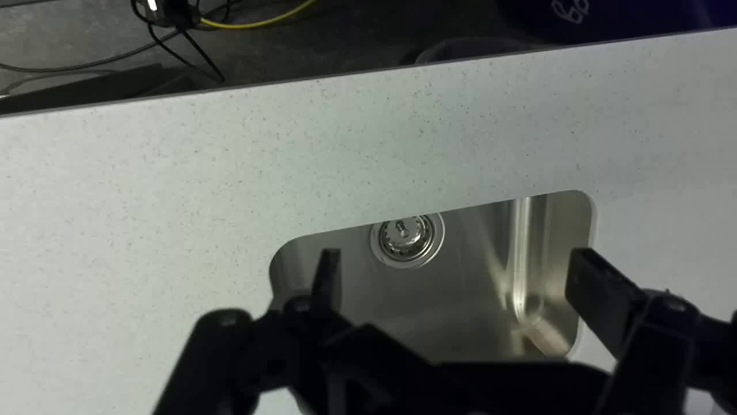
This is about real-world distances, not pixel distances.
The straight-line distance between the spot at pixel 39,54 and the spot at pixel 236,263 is 42.3 inches.
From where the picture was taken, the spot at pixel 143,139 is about 14.8 inches away.
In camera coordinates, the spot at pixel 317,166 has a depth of 16.3 inches.
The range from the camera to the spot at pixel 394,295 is 26.8 inches.
